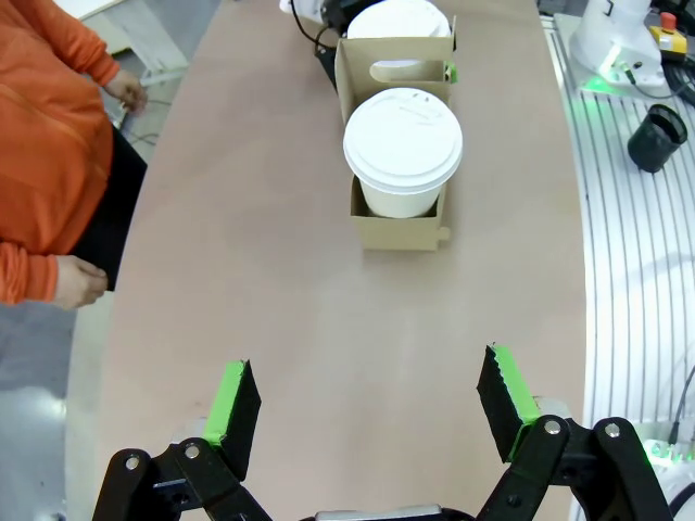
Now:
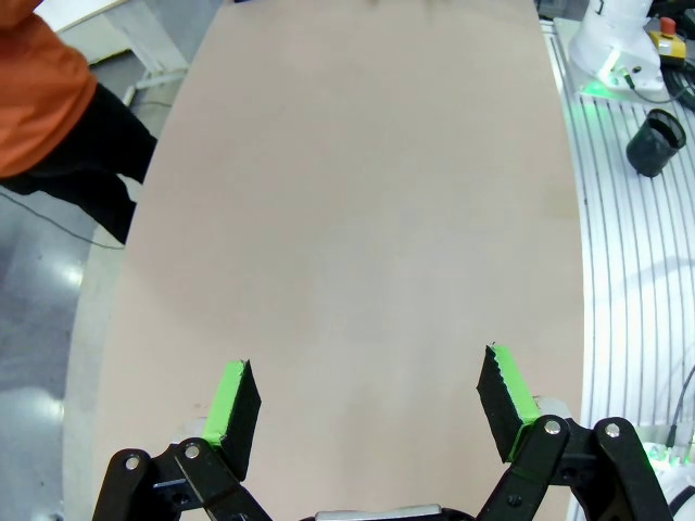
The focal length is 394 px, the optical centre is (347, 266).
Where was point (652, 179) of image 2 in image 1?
[653, 175]
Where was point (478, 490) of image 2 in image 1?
[478, 490]
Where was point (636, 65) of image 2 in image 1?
[637, 61]
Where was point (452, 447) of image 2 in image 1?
[453, 446]
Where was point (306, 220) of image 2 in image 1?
[305, 218]
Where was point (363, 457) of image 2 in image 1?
[363, 456]
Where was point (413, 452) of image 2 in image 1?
[413, 450]
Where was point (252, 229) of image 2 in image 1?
[251, 227]
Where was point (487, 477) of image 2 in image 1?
[487, 476]
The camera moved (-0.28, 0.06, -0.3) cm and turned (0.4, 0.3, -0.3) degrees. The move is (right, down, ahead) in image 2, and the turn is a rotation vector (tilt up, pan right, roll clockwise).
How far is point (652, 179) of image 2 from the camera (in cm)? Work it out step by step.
In image 1: (653, 175)
Lens distortion: too large to triangulate
Estimated depth ≈ 54.9 cm
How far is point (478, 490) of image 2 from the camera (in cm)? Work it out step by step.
In image 1: (478, 490)
Lens distortion: too large to triangulate
Estimated depth ≈ 34.9 cm
